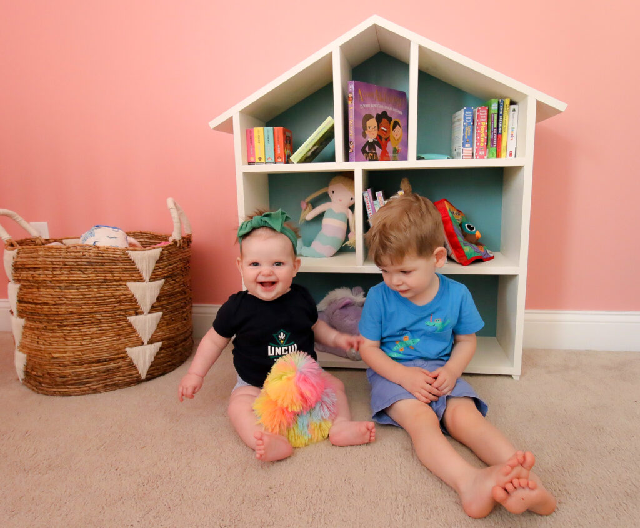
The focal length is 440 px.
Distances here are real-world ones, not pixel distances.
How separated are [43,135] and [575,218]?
190cm

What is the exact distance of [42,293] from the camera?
1165 millimetres

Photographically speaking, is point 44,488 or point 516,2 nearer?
point 44,488

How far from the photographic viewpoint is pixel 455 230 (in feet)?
4.13

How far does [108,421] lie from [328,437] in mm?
534

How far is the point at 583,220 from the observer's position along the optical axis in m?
1.41

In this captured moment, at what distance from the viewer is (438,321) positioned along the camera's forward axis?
3.44 ft

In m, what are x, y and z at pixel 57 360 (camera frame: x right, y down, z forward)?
(-0.71, 0.26, 1.19)

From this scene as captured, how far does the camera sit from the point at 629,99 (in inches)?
52.2

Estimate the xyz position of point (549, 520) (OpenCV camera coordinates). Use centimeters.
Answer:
(37, 42, 72)

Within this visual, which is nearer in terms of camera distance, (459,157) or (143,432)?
(143,432)

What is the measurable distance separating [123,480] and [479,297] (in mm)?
1153

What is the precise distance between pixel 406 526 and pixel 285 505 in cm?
21

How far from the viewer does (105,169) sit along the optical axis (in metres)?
1.64

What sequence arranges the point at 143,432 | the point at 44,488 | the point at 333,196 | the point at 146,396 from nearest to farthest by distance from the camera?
1. the point at 44,488
2. the point at 143,432
3. the point at 146,396
4. the point at 333,196

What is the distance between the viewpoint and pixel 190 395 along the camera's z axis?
1.04m

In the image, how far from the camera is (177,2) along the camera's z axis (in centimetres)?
149

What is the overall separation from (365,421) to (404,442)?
92 mm

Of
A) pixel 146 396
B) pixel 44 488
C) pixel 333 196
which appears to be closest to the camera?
pixel 44 488

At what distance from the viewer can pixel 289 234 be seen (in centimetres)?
105

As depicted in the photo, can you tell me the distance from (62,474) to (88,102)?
1.30m

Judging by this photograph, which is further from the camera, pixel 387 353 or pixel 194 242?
pixel 194 242

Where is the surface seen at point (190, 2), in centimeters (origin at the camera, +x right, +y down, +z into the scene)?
(-44, -88, 148)
